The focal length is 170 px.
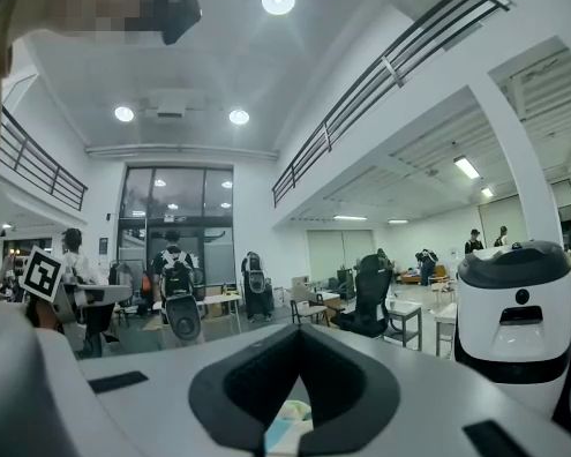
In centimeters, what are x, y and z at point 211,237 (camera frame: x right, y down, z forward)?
(-238.2, 26.5, 546.8)

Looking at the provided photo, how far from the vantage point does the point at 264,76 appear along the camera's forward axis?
3498 mm

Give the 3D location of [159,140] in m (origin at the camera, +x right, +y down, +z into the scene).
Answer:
(-4.309, -3.010, 5.019)

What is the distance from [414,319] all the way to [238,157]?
6859mm

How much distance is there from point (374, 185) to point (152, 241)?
6353 mm

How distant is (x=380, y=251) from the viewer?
558.0 centimetres

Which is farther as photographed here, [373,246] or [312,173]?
[373,246]

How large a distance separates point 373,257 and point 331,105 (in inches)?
126.88

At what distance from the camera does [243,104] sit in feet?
14.116

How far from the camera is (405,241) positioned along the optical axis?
6.033m

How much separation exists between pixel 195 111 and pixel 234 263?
185.10 inches

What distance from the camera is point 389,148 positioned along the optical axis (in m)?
1.908

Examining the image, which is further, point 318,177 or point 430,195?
point 430,195

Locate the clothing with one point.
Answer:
(285, 431)

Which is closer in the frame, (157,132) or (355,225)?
(157,132)

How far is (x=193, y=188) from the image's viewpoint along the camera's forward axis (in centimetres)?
559.3

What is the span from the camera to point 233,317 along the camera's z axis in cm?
285.3

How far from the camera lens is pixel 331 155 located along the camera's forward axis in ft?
9.006
